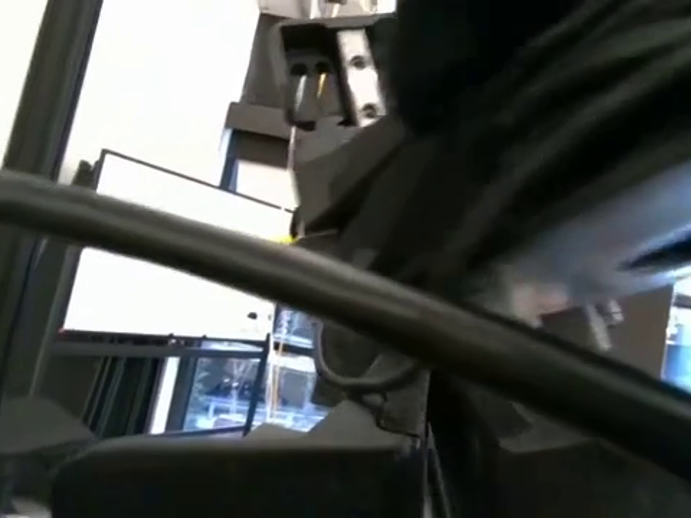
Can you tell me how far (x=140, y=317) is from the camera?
8.411 feet

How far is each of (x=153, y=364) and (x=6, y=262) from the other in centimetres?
257.9

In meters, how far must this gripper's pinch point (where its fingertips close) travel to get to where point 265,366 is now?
3.158

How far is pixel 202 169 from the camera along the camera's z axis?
124.84 inches

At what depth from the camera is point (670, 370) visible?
2966mm

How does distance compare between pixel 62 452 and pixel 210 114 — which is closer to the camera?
pixel 62 452

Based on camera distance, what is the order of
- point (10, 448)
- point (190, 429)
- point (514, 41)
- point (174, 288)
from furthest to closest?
point (190, 429)
point (174, 288)
point (10, 448)
point (514, 41)

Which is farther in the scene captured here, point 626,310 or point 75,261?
point 626,310

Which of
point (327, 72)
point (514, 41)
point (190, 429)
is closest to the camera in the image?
point (514, 41)

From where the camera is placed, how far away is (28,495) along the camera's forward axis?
7.610 ft

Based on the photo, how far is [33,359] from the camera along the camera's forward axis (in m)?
2.185

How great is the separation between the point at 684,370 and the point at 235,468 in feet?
12.472

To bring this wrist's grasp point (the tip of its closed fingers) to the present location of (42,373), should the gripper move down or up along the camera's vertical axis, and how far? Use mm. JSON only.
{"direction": "down", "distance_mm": 502}

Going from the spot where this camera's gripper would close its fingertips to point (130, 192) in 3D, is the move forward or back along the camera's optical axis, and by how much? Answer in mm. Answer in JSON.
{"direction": "forward", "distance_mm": 2337}

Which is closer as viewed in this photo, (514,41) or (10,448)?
(514,41)

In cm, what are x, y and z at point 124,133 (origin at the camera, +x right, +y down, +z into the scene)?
(-126.3, -72.4, 276.2)

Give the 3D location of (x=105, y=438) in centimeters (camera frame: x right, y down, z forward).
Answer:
(-126.9, 95.4, 255.8)

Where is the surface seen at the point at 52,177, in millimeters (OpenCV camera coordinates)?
(-272, -76, 452)

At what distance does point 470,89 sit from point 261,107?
11.397 feet

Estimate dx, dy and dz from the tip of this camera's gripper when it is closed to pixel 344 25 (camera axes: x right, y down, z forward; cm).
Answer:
(-2.0, -10.2, 5.7)

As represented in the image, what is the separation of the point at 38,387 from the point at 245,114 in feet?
6.836

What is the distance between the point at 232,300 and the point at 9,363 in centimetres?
252.1

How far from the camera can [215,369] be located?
317.6 centimetres

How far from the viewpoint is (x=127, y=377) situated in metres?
2.626

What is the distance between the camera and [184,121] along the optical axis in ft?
10.009

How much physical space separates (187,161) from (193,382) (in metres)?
1.444

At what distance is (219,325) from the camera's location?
289.6 cm
